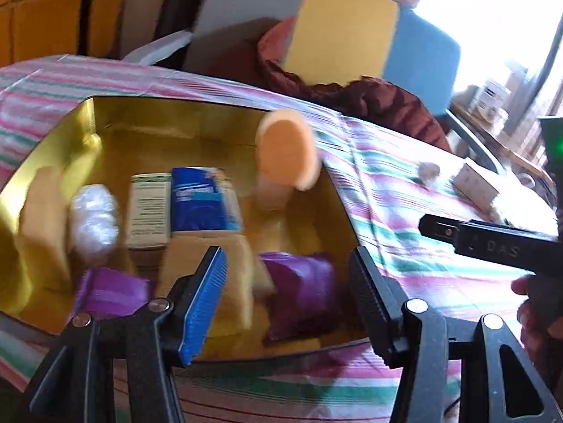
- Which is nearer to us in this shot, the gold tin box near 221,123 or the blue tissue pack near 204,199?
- The blue tissue pack.
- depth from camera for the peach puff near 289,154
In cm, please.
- 22.6 cm.
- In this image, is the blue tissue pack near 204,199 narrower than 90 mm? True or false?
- True.
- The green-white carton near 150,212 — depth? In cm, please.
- 17.7 cm.
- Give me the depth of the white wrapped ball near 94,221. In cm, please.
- 14.9 cm.
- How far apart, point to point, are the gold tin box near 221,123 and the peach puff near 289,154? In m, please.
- 0.135 m.
